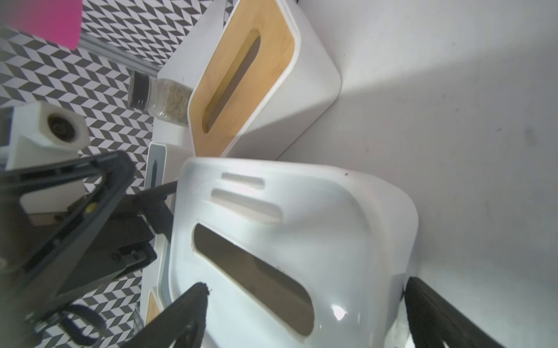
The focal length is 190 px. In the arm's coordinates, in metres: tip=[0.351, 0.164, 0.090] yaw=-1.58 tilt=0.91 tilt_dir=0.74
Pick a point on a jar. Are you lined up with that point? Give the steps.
Jar: at (160, 98)
Where the gripper would land if it went straight down: (304, 290)
Gap right in the picture ≈ -0.211 m
Gap up in the picture ≈ 0.167 m
Picture right, in the arm's axes = (cos(yaw), sin(yaw)) = (cos(-1.58), sin(-1.58)) = (-0.009, -1.000)
Picture up, in the arm's axes = (-sin(yaw), cos(yaw)) = (1.000, -0.009)
Move = gap right * picture right + gap up * picture up = -0.211 * (-0.009, -1.000) + 0.167 * (1.000, -0.009) = (0.169, 0.209) m
New position = tip + move = (0.351, 0.164) + (0.169, 0.209) = (0.520, 0.373) m
Distance to move = sqrt(0.169^2 + 0.209^2) = 0.269 m
Lined up (within 0.02 m)? 0.269 >= 0.02, so no
